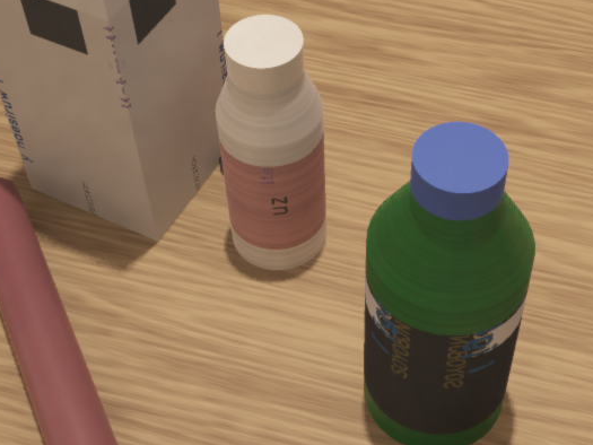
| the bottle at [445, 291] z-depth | 345 mm. |
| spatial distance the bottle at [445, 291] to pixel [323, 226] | 143 mm. |
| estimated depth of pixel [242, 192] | 448 mm. |
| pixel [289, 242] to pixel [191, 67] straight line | 86 mm. |
